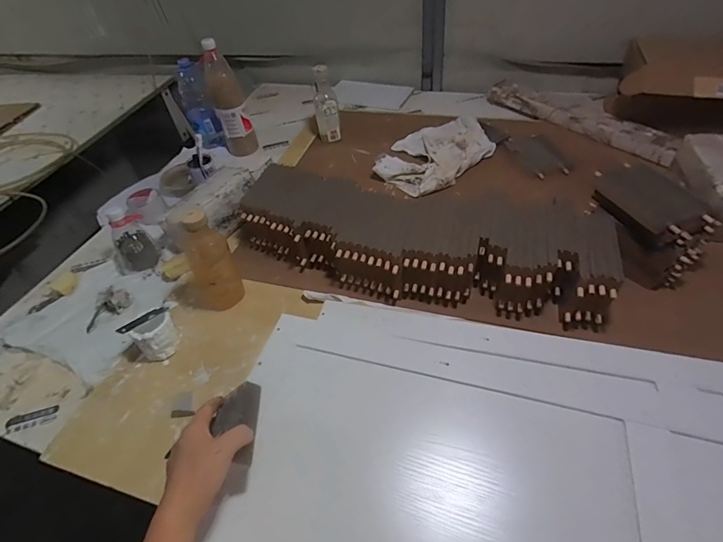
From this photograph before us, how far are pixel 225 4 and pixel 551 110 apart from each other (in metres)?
1.237

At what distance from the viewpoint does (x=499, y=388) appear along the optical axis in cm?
53.0

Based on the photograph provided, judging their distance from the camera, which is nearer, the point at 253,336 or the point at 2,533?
the point at 253,336

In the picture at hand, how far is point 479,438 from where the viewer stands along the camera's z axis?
527 mm

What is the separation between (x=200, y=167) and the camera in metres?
0.962

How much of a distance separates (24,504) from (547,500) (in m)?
1.969

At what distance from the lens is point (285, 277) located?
827 mm

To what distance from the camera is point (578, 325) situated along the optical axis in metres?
0.675

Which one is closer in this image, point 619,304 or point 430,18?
point 619,304

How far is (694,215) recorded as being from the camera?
640mm

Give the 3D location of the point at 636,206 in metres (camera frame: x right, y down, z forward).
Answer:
(0.464, -0.109, 0.670)

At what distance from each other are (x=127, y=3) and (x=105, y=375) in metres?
1.521

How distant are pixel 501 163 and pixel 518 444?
0.730 metres

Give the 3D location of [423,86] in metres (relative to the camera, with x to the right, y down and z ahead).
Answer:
(0.224, -0.661, 1.424)

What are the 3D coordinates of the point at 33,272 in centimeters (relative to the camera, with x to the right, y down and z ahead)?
(-132.5, 0.7, 160.1)

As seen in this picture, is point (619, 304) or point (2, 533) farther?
point (2, 533)

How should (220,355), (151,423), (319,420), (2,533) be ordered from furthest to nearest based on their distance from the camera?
(2,533)
(220,355)
(151,423)
(319,420)

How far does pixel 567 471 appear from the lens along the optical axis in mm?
478

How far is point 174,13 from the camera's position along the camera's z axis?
1.487 metres

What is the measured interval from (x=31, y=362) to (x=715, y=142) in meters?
1.384

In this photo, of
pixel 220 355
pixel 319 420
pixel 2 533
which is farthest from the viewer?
pixel 2 533

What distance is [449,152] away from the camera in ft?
3.463

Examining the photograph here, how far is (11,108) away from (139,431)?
5.669 feet
